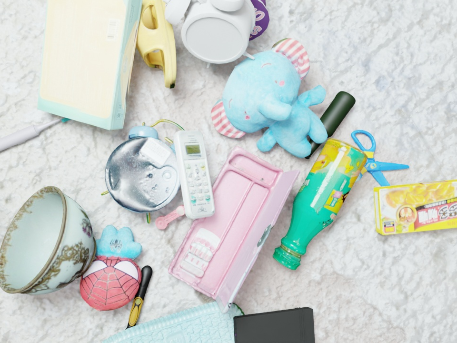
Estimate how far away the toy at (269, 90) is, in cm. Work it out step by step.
Edges: (293, 38), (293, 155)
True size: about 17.9 cm
Size in the image = 155 - 38 = 117 px
Focal length: about 440 px
Distance from the camera = focal length * true size / size in the image = 440 * 17.9 / 117 = 67.3 cm
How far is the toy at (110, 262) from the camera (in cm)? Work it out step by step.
Edges: (129, 228), (97, 310)
True size: about 13.6 cm
Size in the image = sqrt((129 - 97)^2 + (310 - 228)^2) = 88 px
Distance from the camera = focal length * true size / size in the image = 440 * 13.6 / 88 = 68.0 cm
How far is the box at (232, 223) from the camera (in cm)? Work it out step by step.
Edges: (267, 162), (197, 291)
True size: about 22.0 cm
Size in the image = sqrt((267 - 197)^2 + (291 - 162)^2) = 147 px
Distance from the camera = focal length * true size / size in the image = 440 * 22.0 / 147 = 65.9 cm
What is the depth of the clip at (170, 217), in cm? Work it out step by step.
Edges: (156, 226), (184, 208)
True size: about 5.4 cm
Size in the image = sqrt((184 - 156)^2 + (226 - 208)^2) = 33 px
Distance from the camera = focal length * true size / size in the image = 440 * 5.4 / 33 = 72.0 cm
